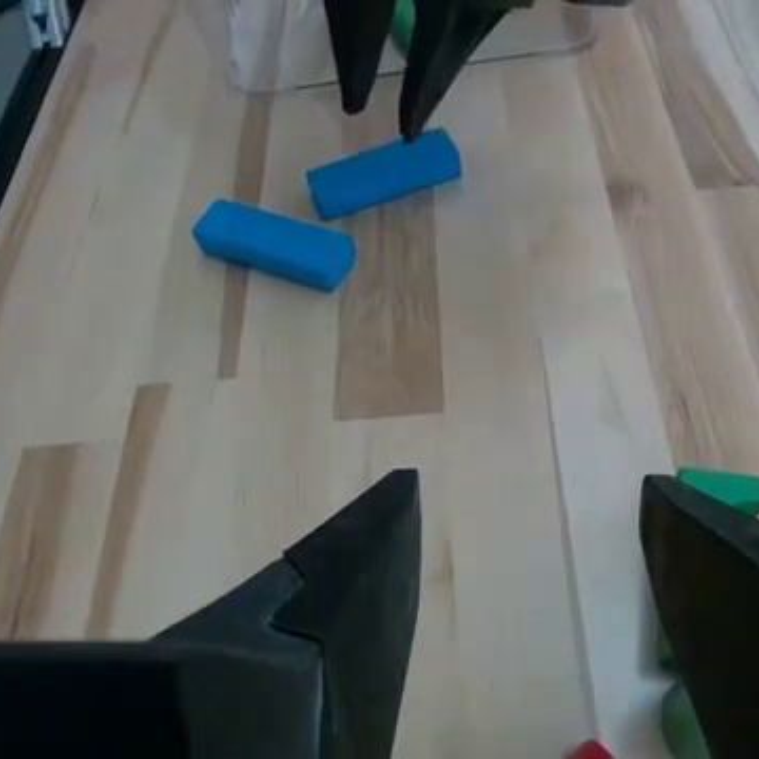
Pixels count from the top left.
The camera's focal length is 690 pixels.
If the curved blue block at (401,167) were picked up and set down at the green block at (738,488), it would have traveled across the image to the right.
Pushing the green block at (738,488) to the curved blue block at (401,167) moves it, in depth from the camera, farther
